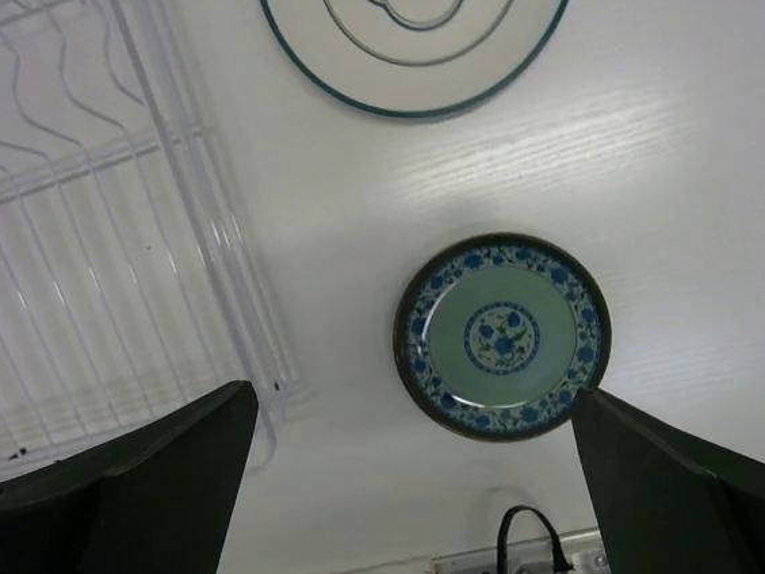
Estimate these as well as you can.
* **depth to the teal plate at (504,322):** 38.4 cm
* **the teal plate at (504,322) offset left or right:** 6.6 cm right
* **tool tip to the big plate at (398,52) along axis:** 28.2 cm
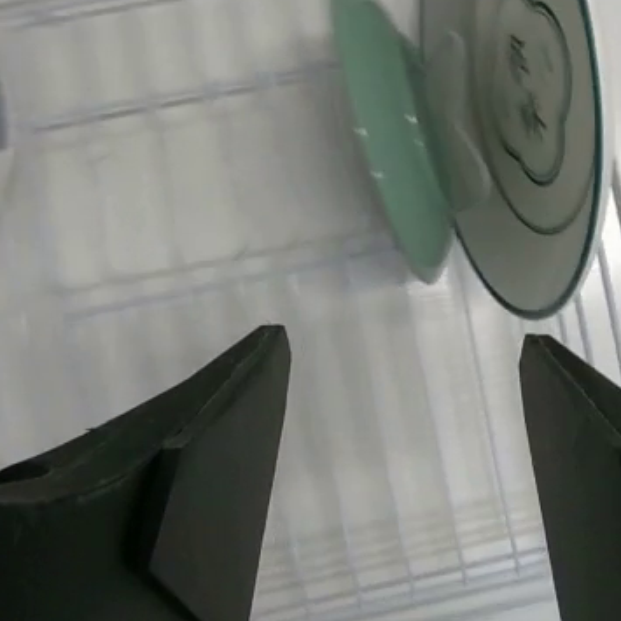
* **depth to the teal plate at (376,63):** 28.2 cm
* **the teal plate at (376,63) offset left or right:** 1.0 cm left
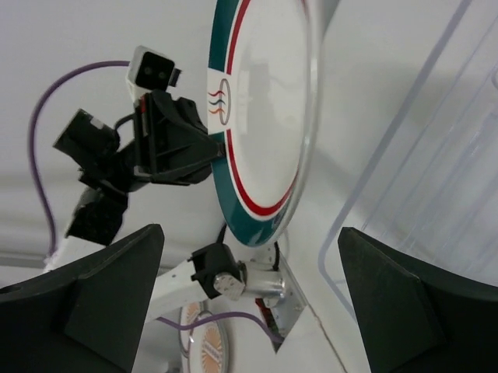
* **depth to the plate at (260,39):** 21.0 cm
* **the plate at (260,39) offset left or right:** 0.8 cm right
